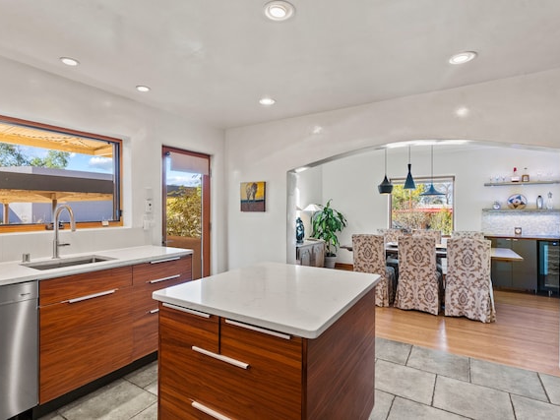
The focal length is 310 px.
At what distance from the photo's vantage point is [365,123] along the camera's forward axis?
131 inches

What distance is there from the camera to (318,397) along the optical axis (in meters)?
1.17

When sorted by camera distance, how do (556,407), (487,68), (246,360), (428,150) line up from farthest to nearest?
1. (428,150)
2. (487,68)
3. (556,407)
4. (246,360)

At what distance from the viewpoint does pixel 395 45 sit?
2124 mm

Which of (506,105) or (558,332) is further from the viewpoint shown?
(558,332)

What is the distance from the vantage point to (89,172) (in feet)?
9.50

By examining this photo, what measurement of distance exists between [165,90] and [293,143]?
1574 mm

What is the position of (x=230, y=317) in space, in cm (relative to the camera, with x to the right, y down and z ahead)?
(-20, 43, 123)

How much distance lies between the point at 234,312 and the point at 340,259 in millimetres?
6220

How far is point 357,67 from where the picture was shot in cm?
246

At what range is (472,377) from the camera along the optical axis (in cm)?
249

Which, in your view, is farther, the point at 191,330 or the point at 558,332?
the point at 558,332

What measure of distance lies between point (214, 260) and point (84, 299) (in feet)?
7.04

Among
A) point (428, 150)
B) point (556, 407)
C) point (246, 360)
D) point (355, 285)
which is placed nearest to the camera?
point (246, 360)

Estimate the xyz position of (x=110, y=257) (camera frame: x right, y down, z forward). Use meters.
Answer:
(-1.42, 0.40, 2.53)

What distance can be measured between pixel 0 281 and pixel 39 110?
1438 millimetres

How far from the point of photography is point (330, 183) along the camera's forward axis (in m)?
7.33

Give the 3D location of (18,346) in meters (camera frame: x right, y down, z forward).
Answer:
(-1.54, 0.80, 1.76)

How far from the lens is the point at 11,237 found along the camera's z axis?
2240 mm

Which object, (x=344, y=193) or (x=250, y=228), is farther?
(x=344, y=193)

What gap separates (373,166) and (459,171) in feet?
5.24

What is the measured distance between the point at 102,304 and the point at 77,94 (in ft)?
5.94

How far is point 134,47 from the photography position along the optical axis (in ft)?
6.89
